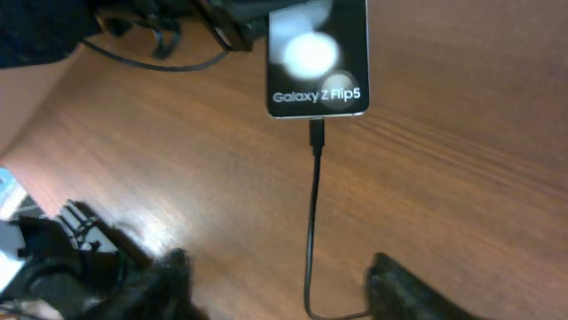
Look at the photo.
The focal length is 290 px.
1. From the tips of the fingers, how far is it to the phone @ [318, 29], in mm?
approx. 169 millimetres
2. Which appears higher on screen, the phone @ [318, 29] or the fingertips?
the phone @ [318, 29]
